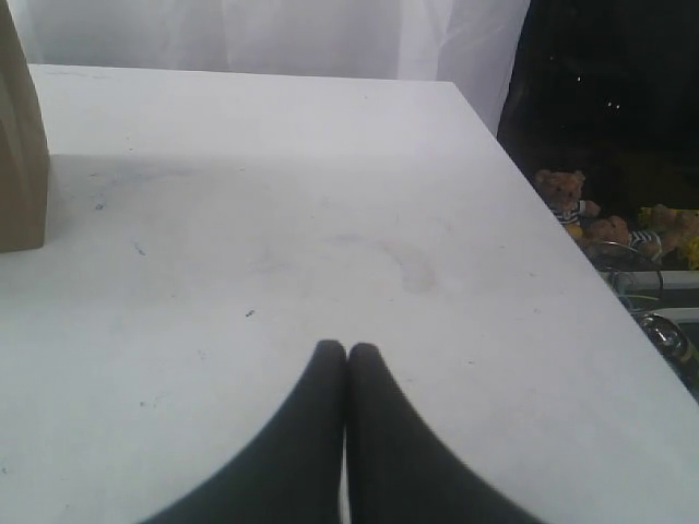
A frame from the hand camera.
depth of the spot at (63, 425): 27.7 centimeters
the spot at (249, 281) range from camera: 37.7 centimeters
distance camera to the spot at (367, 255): 41.0 centimeters
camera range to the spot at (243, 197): 46.2 centimeters
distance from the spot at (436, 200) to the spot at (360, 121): 16.9 centimeters
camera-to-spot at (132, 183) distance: 46.3 centimeters
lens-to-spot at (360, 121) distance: 60.5 centimeters
